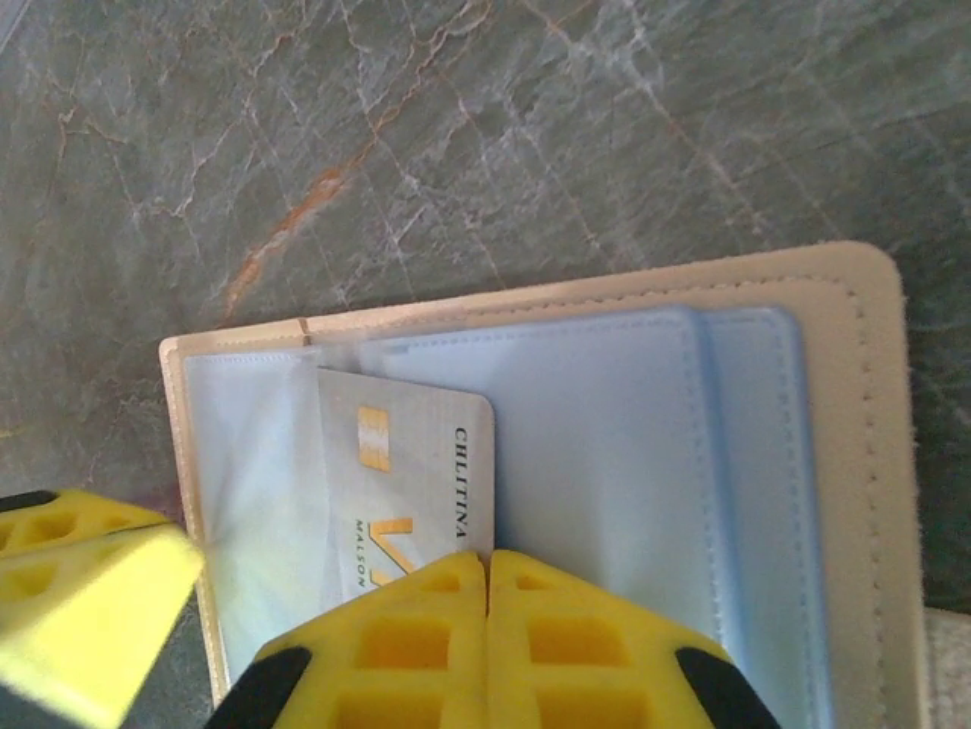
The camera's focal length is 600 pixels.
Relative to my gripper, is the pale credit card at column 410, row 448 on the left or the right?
left

